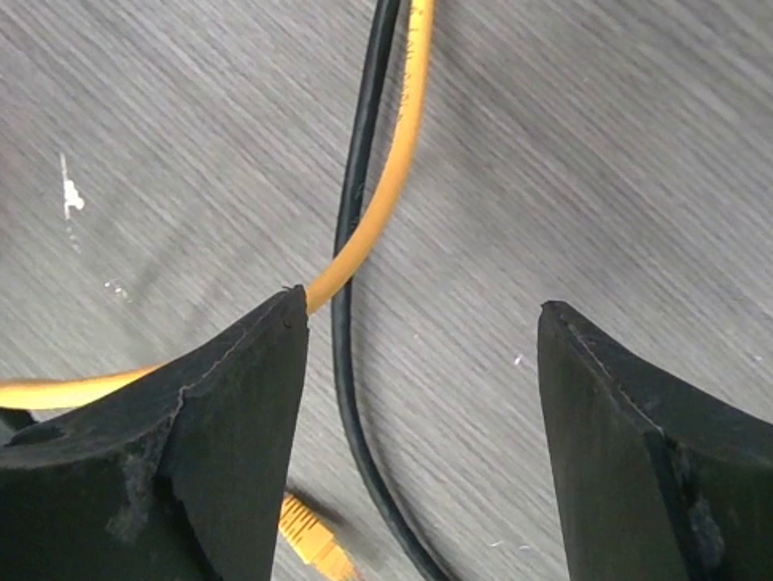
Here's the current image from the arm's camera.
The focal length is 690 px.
To line up with the yellow plug at <309, 538>, the gripper must shift left.
